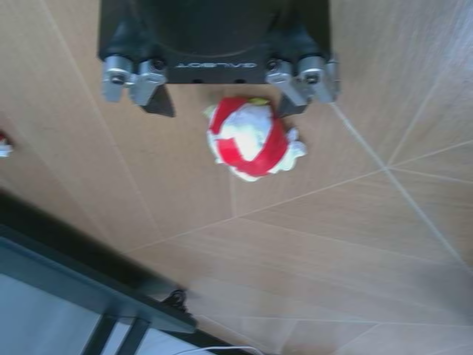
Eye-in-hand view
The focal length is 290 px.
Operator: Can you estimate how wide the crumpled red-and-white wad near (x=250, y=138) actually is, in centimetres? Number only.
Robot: 7.4
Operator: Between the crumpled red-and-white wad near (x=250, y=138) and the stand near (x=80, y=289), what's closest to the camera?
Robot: crumpled red-and-white wad
